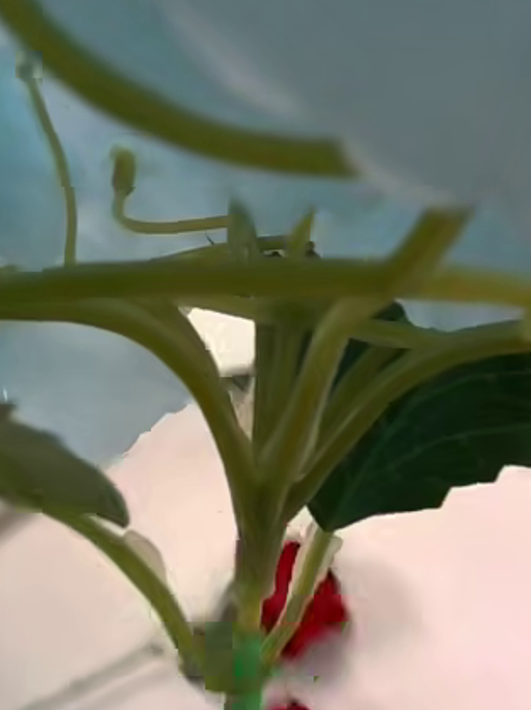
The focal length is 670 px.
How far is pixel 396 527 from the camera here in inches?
20.11

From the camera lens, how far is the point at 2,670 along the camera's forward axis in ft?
1.636

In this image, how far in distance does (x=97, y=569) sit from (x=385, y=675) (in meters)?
0.260

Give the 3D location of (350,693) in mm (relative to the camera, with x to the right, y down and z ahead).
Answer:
(55, 220, 419)

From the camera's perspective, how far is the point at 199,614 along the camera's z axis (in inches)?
19.40

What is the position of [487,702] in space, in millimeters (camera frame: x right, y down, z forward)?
(135, 210, 395)

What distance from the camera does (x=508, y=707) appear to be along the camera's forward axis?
0.390 metres

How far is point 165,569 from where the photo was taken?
1.790ft

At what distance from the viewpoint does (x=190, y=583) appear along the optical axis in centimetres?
51.8

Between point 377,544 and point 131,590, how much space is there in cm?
20.1

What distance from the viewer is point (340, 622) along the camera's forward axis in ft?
1.482

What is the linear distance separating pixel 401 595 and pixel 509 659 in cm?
8.1

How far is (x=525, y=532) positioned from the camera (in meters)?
0.479

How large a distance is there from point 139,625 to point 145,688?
5.2 centimetres

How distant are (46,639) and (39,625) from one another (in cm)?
1.6

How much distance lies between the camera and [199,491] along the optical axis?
1.949 ft

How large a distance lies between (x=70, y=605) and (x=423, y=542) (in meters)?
0.290

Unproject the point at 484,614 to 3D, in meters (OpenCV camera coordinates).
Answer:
(0.146, 0.173, 0.440)
